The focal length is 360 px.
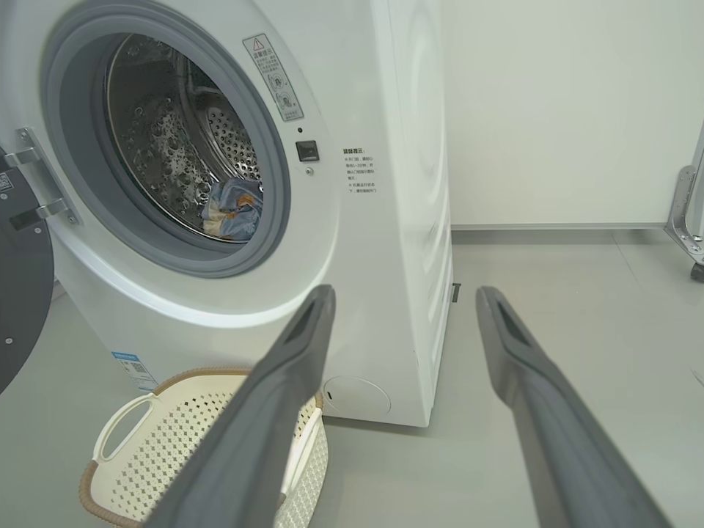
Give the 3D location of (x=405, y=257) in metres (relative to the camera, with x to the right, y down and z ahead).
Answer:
(0.056, -0.007, 0.384)

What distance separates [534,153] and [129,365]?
0.946m

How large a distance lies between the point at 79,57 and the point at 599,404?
2.724 feet

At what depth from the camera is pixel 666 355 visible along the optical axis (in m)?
0.588

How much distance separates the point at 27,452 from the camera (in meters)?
0.674

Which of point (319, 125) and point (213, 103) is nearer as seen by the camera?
point (319, 125)

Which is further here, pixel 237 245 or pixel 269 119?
pixel 237 245

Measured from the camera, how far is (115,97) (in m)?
0.512

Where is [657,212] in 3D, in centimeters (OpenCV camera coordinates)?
(76.6, -13.0, 82.2)

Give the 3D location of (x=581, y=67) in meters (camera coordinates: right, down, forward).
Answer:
(0.482, -0.416, 0.705)

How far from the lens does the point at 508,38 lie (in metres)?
0.711

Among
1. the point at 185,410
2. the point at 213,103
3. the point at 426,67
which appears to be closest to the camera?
the point at 426,67

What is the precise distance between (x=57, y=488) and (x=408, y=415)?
1.882 feet

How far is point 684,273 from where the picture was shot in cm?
75.5

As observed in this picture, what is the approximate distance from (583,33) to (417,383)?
2.500ft

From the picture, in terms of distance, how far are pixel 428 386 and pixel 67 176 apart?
0.553m

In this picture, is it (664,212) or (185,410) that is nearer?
(185,410)

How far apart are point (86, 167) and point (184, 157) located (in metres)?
0.263

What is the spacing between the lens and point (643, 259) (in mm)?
823

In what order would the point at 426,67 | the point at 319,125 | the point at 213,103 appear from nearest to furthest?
the point at 319,125 → the point at 426,67 → the point at 213,103

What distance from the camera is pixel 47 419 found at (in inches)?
28.93

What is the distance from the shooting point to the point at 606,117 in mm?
742

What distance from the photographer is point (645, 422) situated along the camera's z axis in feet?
1.637
